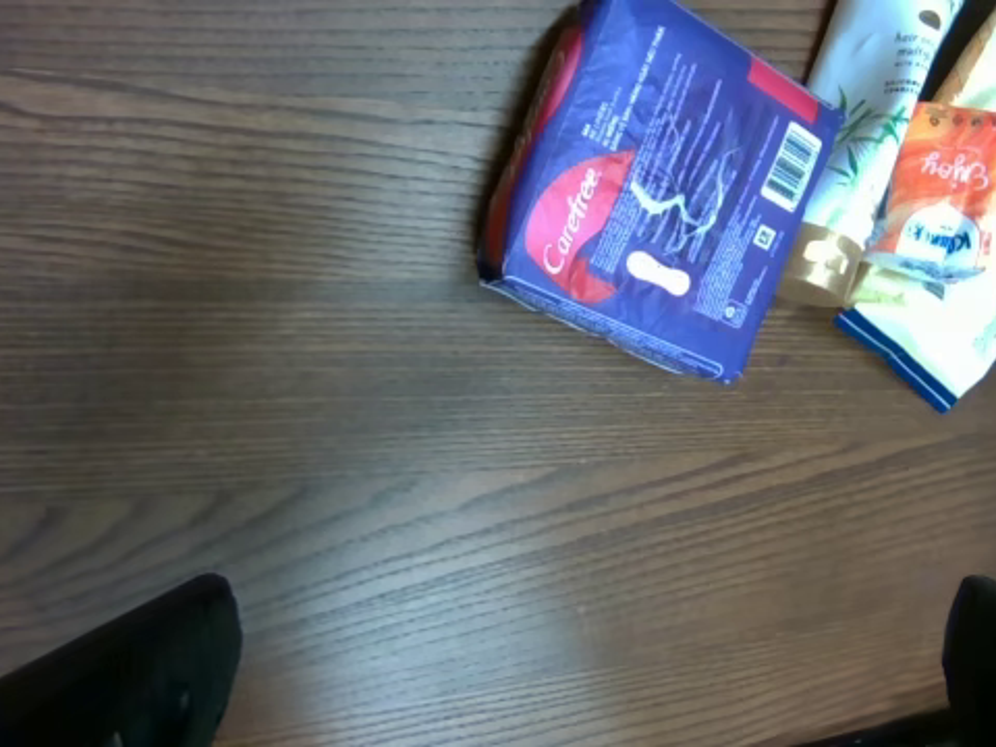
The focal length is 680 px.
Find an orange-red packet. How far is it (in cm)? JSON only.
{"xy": [938, 229], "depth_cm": 29.5}
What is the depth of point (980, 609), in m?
0.082
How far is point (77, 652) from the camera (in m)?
0.068
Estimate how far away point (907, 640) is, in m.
0.448
